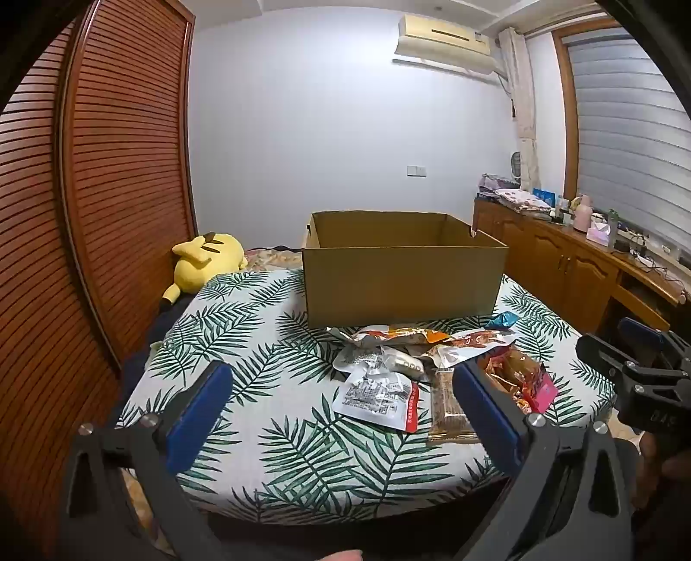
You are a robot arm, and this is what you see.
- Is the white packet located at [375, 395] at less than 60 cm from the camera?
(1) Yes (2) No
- (1)
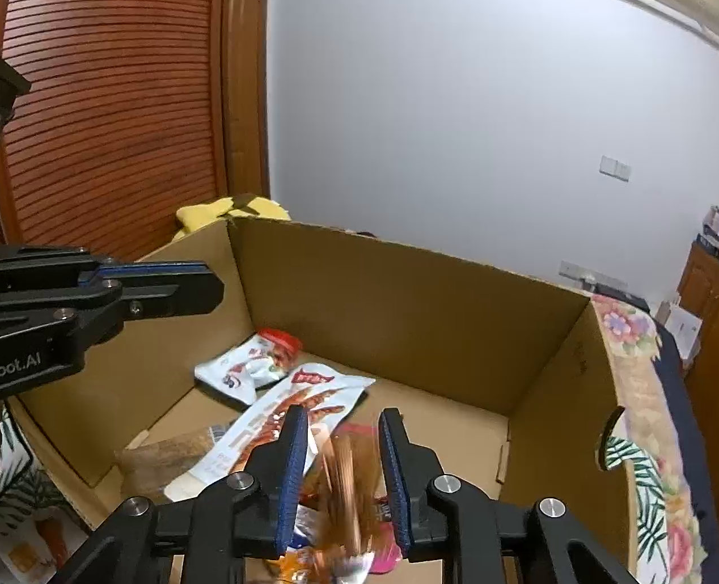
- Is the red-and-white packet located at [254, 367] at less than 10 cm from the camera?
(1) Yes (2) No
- (2)
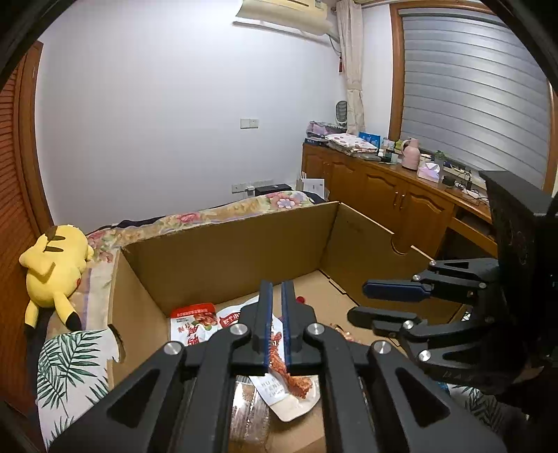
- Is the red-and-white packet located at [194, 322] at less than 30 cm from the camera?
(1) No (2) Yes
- (2)
